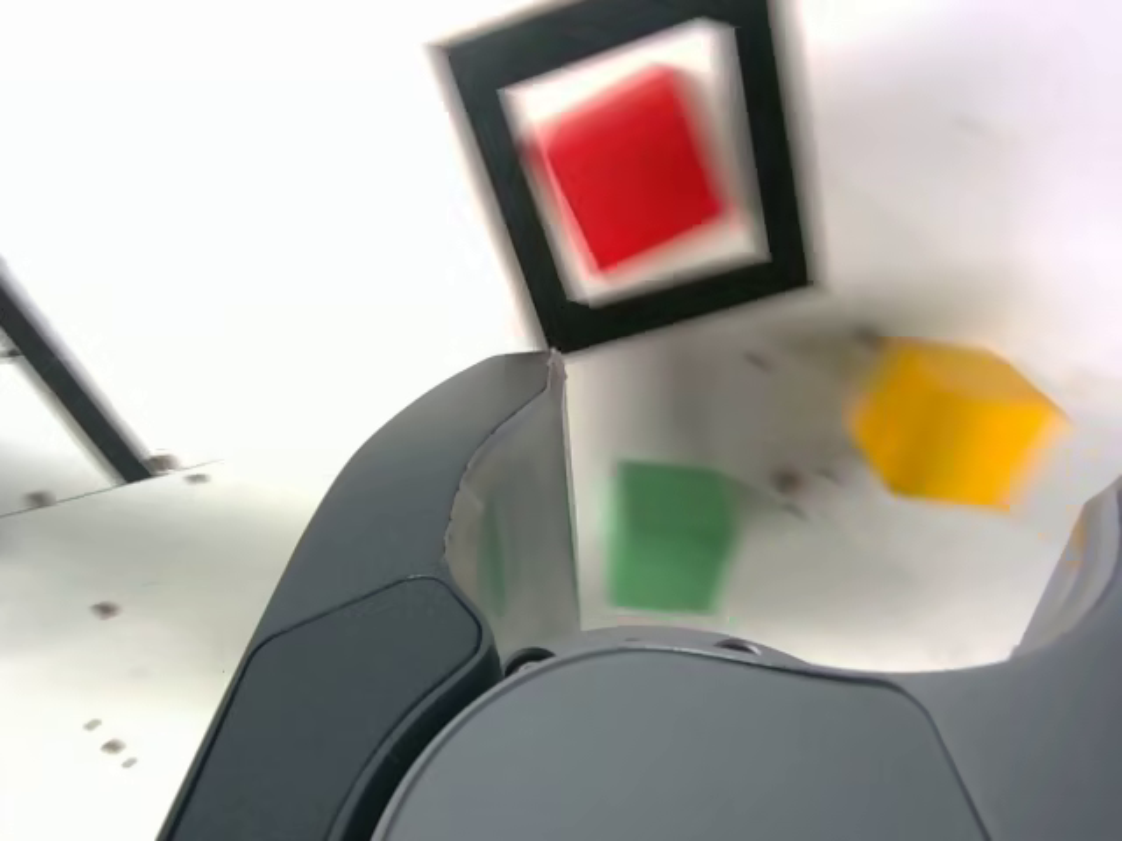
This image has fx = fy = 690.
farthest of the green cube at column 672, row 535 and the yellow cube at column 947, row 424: green cube
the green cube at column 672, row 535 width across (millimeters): 43
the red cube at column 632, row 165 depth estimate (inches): 6.8
